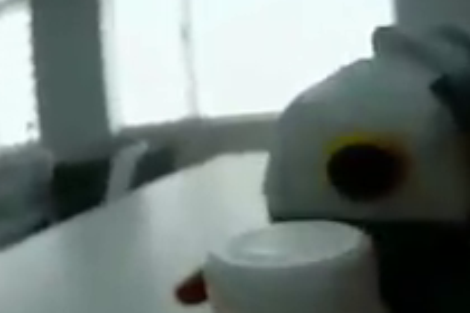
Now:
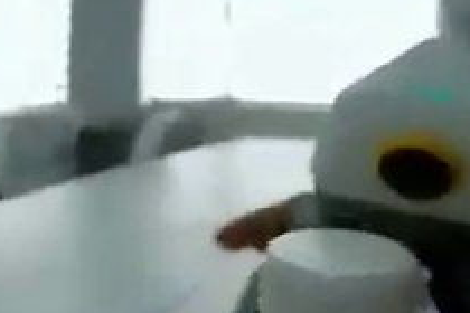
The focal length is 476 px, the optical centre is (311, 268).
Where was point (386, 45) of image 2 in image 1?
[345, 47]
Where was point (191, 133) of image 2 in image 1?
[163, 160]
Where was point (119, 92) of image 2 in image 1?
[89, 124]
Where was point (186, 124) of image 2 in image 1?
[157, 153]
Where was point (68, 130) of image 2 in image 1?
[43, 168]
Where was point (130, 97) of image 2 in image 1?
[100, 127]
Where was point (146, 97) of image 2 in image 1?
[115, 126]
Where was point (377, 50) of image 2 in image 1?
[337, 52]
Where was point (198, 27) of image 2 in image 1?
[158, 51]
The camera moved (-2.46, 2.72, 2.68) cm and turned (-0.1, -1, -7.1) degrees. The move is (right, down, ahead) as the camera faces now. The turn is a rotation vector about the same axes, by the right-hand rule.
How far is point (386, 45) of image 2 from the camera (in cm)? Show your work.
In image 1: (345, 47)
Lens distortion: too large to triangulate
Depth ≈ 227.9 cm
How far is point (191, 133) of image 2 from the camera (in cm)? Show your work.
In image 1: (163, 160)
Lens distortion: too large to triangulate
Depth ≈ 269.8 cm
